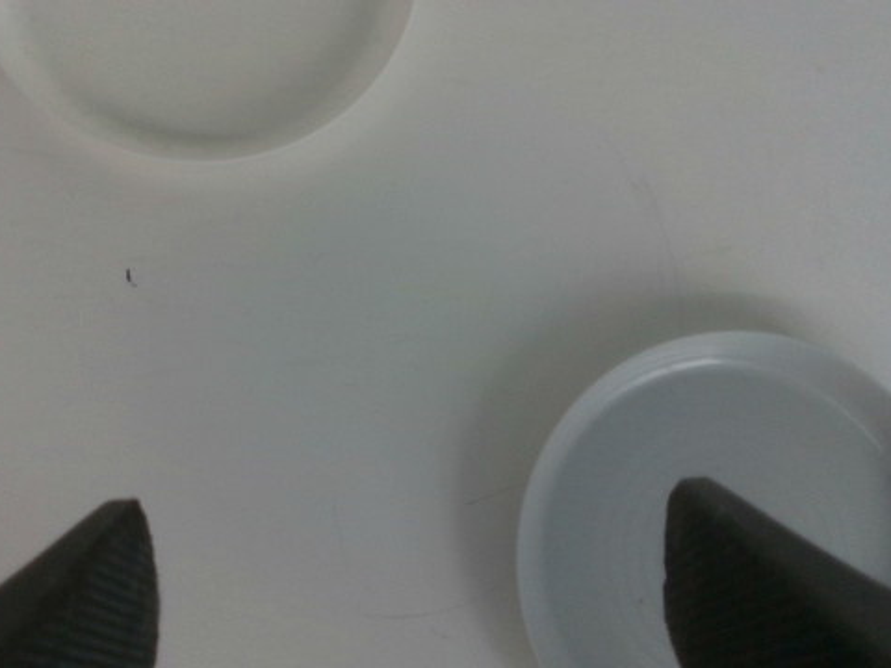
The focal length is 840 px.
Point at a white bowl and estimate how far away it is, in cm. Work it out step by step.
Position in the image: (192, 67)
Edges: (13, 80), (375, 80)
Span in the image = 375 - 13 = 362 px
Physical span: about 15.0 cm
Depth = focal length * physical span / span in the image = 840 * 15.0 / 362 = 34.8 cm
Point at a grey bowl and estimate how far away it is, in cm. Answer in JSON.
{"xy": [780, 438], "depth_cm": 34.8}
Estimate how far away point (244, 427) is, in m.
0.34
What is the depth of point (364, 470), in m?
0.34
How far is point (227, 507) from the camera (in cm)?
33.5
